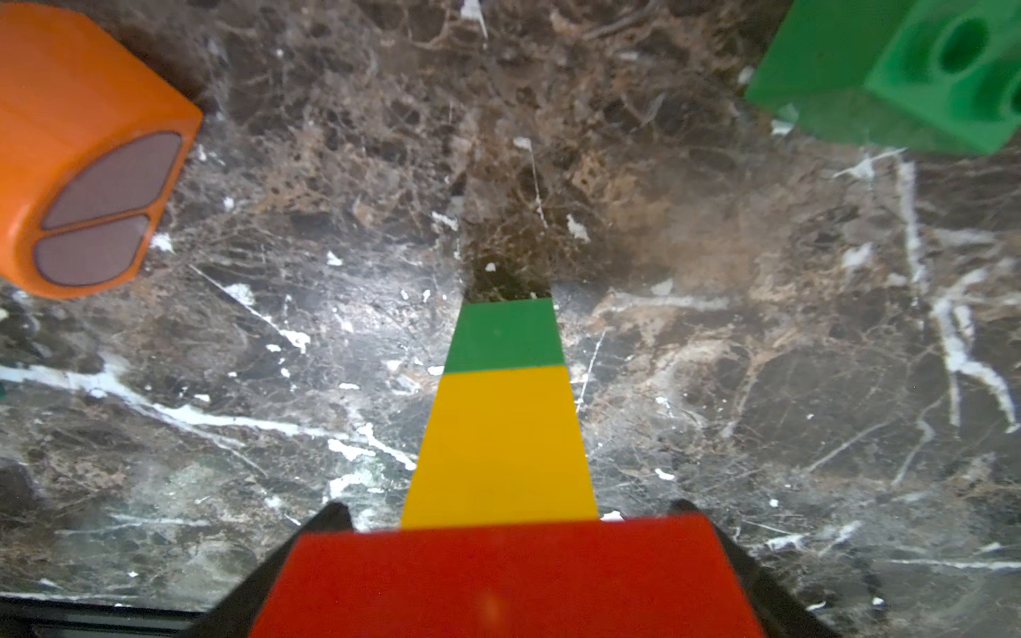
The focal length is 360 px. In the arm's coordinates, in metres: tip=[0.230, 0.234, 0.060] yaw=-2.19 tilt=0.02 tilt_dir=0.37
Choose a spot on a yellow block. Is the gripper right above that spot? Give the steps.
Yellow block: at (512, 444)
Going straight down, the gripper lands at: (513, 394)
Gap right in the picture ≈ 0.000 m
Gap up in the picture ≈ 0.033 m (measured in the arm's xy plane; from this camera angle, the point appears below the landing spot)
Picture right, in the arm's axes = (cos(yaw), sin(yaw)) = (cos(-2.19), sin(-2.19)) = (-0.580, -0.814)
Picture up, in the arm's axes = (-sin(yaw), cos(yaw)) = (0.814, -0.580)
Move = gap right · picture right + gap up · picture up = 0.000 · (-0.580, -0.814) + 0.033 · (0.814, -0.580) = (0.027, -0.019) m
New position = tip + move = (0.230, 0.234) + (0.027, -0.019) = (0.257, 0.215) m
Length of the move = √(0.027² + (-0.019)²) = 0.033 m
Lined up (within 0.02 m)? 0.033 ≥ 0.02, so no
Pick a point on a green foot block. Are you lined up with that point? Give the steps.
Green foot block: at (877, 72)
Going straight down, the gripper lands at: (513, 394)
Gap right in the picture ≈ 0.063 m
Gap up in the picture ≈ 0.095 m
Picture right, in the arm's axes = (cos(yaw), sin(yaw)) = (cos(-2.19), sin(-2.19)) = (-0.580, -0.814)
Picture up, in the arm's axes = (-sin(yaw), cos(yaw)) = (0.814, -0.580)
Move = gap right · picture right + gap up · picture up = 0.063 · (-0.580, -0.814) + 0.095 · (0.814, -0.580) = (0.041, -0.106) m
New position = tip + move = (0.230, 0.234) + (0.041, -0.106) = (0.271, 0.128) m
Length of the move = √(0.041² + (-0.106)²) = 0.114 m
Lined up (within 0.02 m)? 0.114 ≥ 0.02, so no
